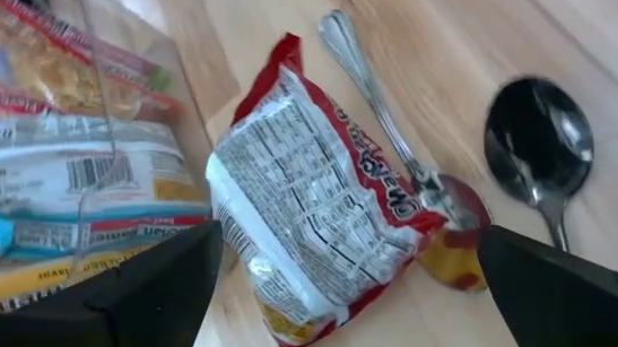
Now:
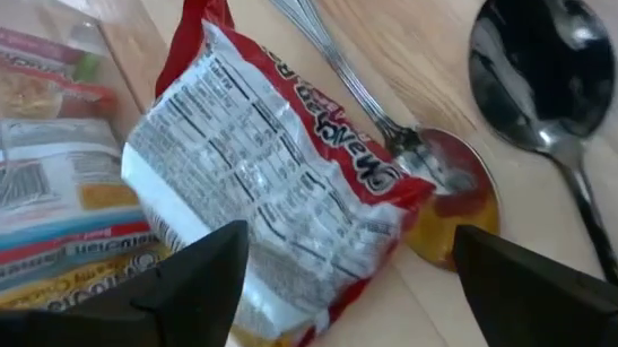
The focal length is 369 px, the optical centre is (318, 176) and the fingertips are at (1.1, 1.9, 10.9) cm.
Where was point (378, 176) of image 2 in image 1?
[404, 205]
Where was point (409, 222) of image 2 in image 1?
[424, 244]
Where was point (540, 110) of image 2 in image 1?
[534, 172]
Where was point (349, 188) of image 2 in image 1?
[380, 211]
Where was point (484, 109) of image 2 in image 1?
[491, 166]
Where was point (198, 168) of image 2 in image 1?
[265, 180]
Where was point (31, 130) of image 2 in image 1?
[119, 128]
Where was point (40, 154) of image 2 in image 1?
[127, 149]
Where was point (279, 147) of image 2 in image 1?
[330, 172]
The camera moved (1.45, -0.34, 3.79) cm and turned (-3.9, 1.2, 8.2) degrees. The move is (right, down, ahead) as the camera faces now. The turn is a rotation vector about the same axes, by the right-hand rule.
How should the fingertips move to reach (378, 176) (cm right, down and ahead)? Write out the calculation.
Match in image 1: (404, 205)
Lens distortion: small
Corrected for the turn = (404, 205) rotated by (3.9, -1.2, -8.2) degrees = (397, 168)
Disparity in x = 397 - 378 = 19 px
Pixels from centre = 397 - 318 = 79 px
Depth = (focal length * move right - pixels from centre * move ahead) / disparity = (369 * 1.45 - 79 * 3.79) / 19 = (535.05 - 299.41) / 19 = 235.64 / 19 = 12.4 cm
Right of the camera = (x - centre x) * depth / focal length = (378 - 318) * 12.4 / 369 = 2.0 cm
Down from the camera = (y - centre y) * depth / focal length = (176 - 176) * 12.4 / 369 = 0.0 cm
Offset = (right, down, depth) - fingertips = (2.0, 0.0, 12.4) - (1.1, 1.9, 10.9) = (0.9, -1.9, 1.5) cm
Between the fingers? no
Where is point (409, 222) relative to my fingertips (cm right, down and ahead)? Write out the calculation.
Match in image 1: (424, 244)
Lens distortion: small
Corrected for the turn = (424, 244) rotated by (3.9, -1.2, -8.2) degrees = (422, 203)
Disparity in y = 203 - 222 = -19 px
Pixels from centre = 203 - 176 = 27 px
Depth = (focal length * move down - pixels from centre * move ahead) / disparity = (369 * (-0.34) - 27 * 3.79) / (-19) = (-125.46 - 102.33) / (-19) = -227.79 / (-19) = 12.0 cm
Right of the camera = (x - centre x) * depth / focal length = (409 - 318) * 12.0 / 369 = 3.0 cm
Down from the camera = (y - centre y) * depth / focal length = (222 - 176) * 12.0 / 369 = 1.5 cm
Offset = (right, down, depth) - fingertips = (3.0, 1.5, 12.0) - (1.1, 1.9, 10.9) = (1.9, -0.4, 1.1) cm
Between the fingers? maybe
